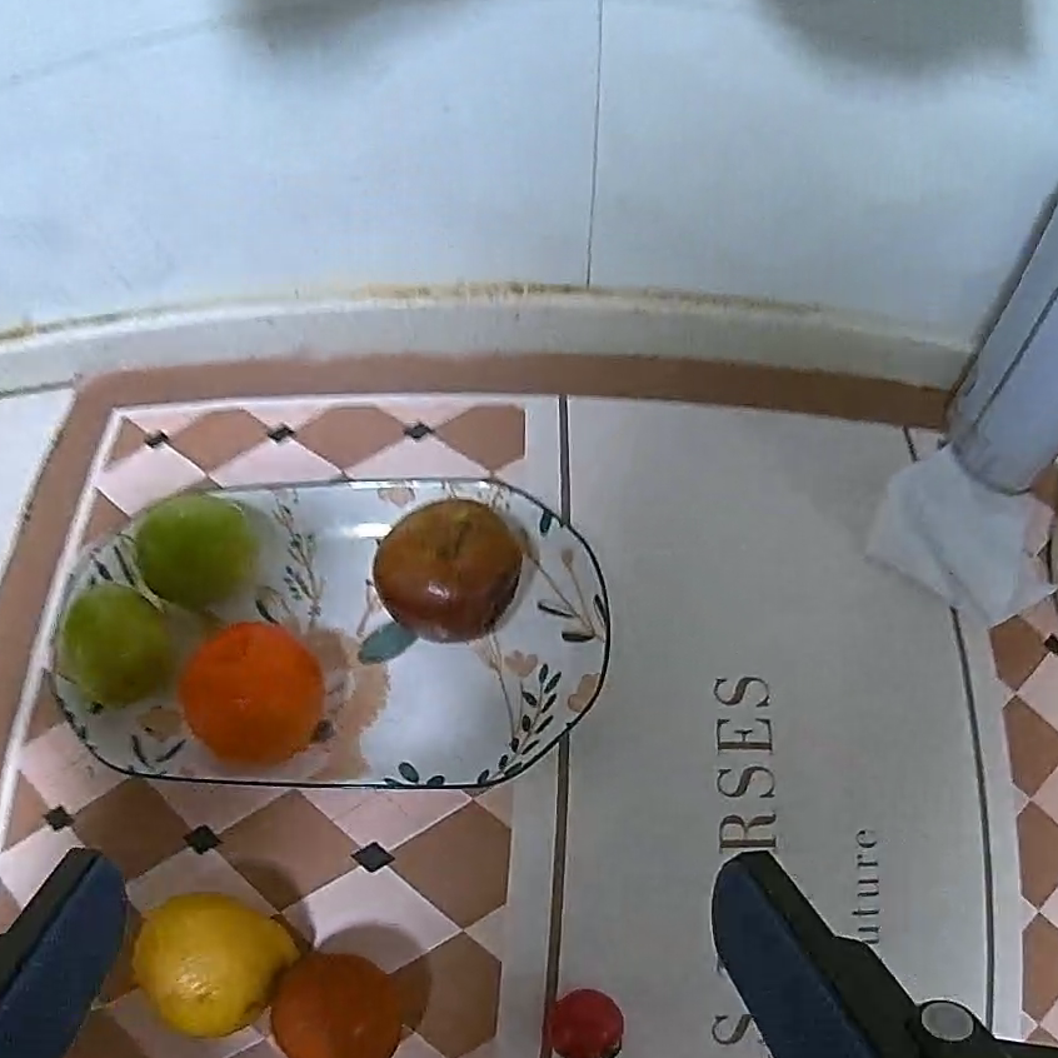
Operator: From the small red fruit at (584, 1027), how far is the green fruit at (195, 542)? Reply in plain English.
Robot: distance from the small red fruit at (584, 1027) to the green fruit at (195, 542) is roughly 276 millimetres
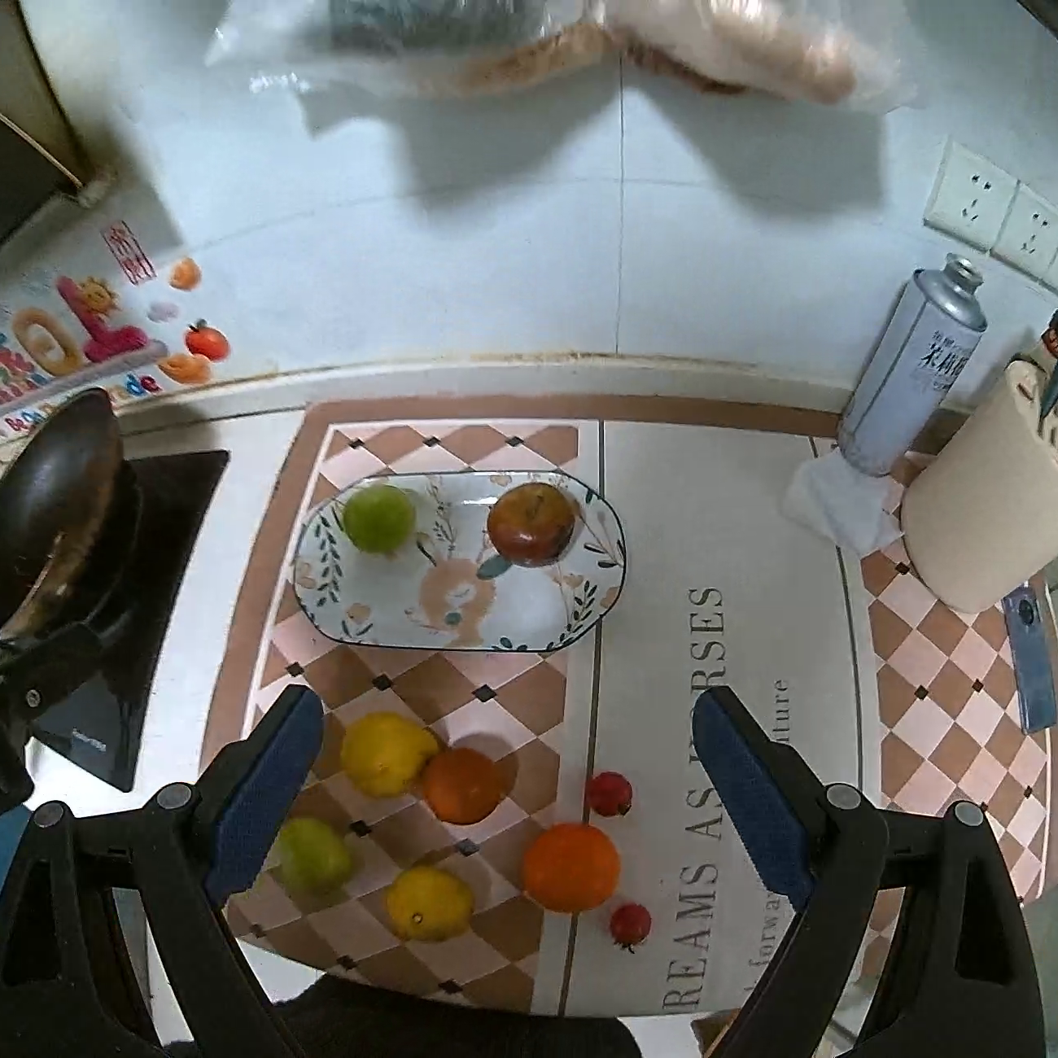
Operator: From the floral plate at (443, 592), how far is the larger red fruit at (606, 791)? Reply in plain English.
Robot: distance from the floral plate at (443, 592) to the larger red fruit at (606, 791) is roughly 200 millimetres
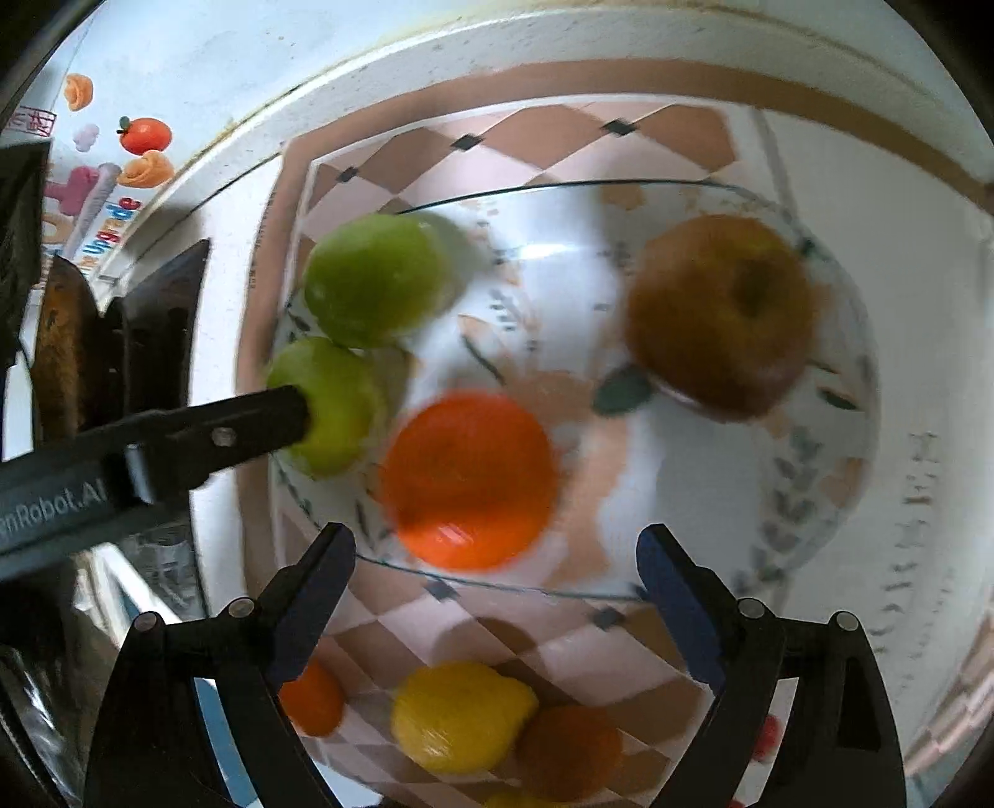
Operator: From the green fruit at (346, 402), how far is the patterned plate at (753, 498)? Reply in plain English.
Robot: distance from the green fruit at (346, 402) to the patterned plate at (753, 498) is roughly 166 millimetres
